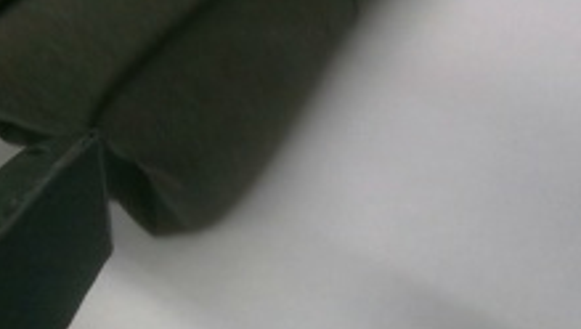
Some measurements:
Depth reading at point (393, 261)? Measure in inches.
6.1 in
Camera distance of point (494, 11)? Measure in inches.
8.2 in
Estimate depth: point (332, 171). Measure in inches.
6.9 in
Work out how far point (282, 126) is from the camera's viewpoint. Measure in inches.
7.5 in
depth check: point (348, 41) vs point (561, 202), which is farther
point (348, 41)
Compute the depth of point (351, 311) in camera coordinates. Measure in inches.
5.9 in
